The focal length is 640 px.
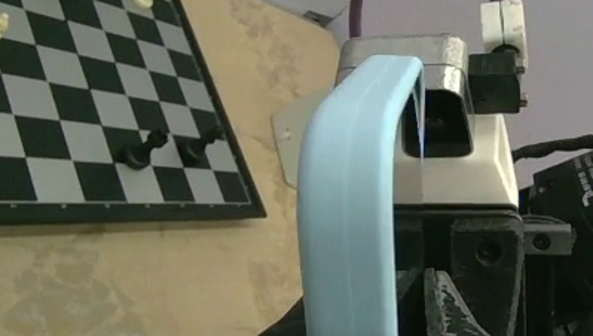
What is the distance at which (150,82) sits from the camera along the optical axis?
0.64 m

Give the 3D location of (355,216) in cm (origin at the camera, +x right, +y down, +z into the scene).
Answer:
(0.8, 0.6, 8.2)

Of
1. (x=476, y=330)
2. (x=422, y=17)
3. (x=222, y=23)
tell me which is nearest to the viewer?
(x=476, y=330)

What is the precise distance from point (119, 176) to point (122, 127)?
0.05 meters

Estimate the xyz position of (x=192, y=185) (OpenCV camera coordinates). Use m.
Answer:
(-0.089, 0.016, 0.600)

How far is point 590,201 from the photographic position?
0.861ft

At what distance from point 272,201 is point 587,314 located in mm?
450

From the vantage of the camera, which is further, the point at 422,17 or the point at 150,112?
the point at 422,17

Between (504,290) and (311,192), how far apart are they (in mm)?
128

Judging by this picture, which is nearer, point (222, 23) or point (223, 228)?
point (223, 228)

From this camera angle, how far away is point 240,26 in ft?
2.83

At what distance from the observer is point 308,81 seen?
924 mm

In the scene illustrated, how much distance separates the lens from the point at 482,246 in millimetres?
195

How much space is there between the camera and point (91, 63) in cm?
59.2

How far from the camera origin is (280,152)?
0.77m

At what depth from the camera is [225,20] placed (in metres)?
0.85

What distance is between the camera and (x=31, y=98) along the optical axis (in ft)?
1.73

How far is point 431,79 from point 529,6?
30.97 inches

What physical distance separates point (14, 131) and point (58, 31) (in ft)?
0.40

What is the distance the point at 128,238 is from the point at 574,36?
2.118ft

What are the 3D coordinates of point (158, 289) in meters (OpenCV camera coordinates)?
(-0.107, 0.097, 0.539)

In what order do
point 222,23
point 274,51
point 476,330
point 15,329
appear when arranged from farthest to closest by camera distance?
point 274,51
point 222,23
point 15,329
point 476,330
